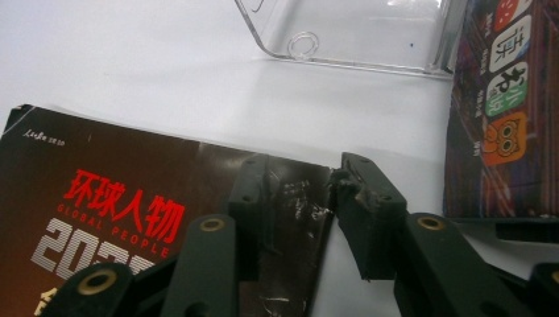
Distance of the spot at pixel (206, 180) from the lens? Roughly 129 millimeters
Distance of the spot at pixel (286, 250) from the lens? Roughly 107 millimeters
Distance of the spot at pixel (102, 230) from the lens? Roughly 138 millimeters
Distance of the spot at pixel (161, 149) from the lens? Roughly 144 millimeters
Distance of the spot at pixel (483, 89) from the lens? Roughly 90 millimeters
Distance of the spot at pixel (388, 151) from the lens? Roughly 111 millimeters
